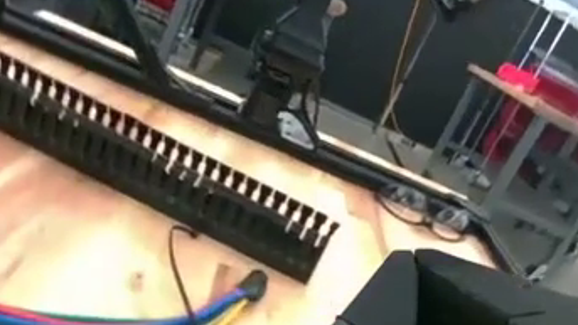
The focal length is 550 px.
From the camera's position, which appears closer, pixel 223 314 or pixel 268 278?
pixel 223 314

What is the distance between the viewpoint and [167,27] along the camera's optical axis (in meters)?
2.734

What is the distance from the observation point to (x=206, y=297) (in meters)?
0.407

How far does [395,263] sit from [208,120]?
672mm

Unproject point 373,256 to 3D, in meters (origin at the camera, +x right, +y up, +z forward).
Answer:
(0.092, -0.102, 0.583)

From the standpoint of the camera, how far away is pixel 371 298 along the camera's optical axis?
3.10 inches

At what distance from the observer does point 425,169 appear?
4.315 metres

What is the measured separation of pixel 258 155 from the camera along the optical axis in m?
0.715

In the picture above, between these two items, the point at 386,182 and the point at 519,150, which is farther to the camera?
the point at 519,150

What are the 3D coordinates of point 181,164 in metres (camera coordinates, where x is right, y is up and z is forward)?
(-0.090, -0.002, 0.483)

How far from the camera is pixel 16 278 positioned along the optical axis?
349mm

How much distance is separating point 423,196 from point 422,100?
13.742 feet

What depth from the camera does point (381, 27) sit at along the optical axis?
4.649 meters

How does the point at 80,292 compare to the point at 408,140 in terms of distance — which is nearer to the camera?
the point at 80,292

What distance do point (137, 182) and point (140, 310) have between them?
146mm

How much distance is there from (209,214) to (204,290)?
0.274ft

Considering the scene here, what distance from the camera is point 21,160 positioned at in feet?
1.547

